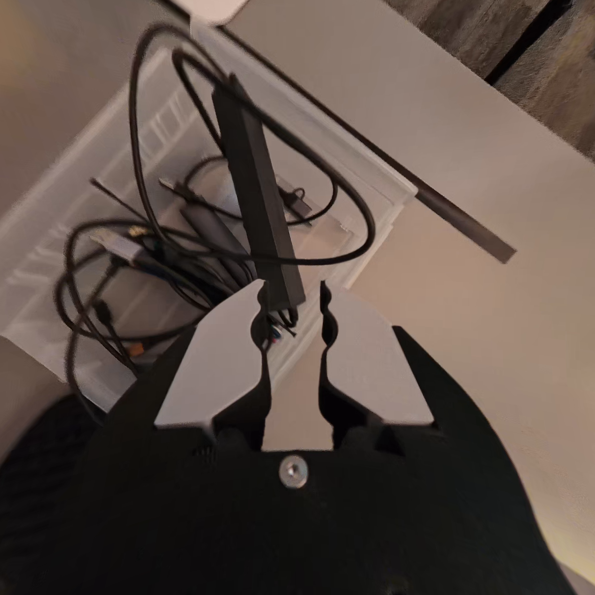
farther from viewpoint point [106, 213] vs point [478, 327]: Point [478, 327].
distance from camera to point [593, 266]: 30.5 centimetres.
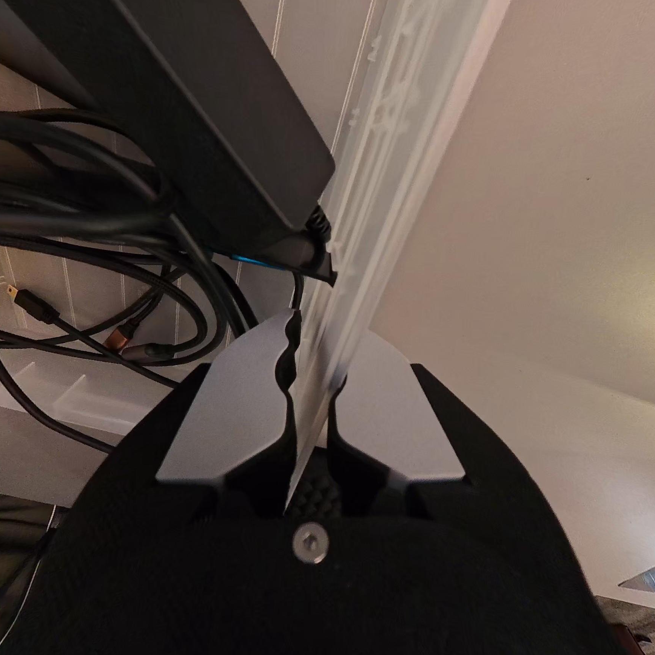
farther from viewpoint point [401, 241] vs point [566, 464]: Point [566, 464].
distance from camera to point [95, 295]: 19.1 centimetres.
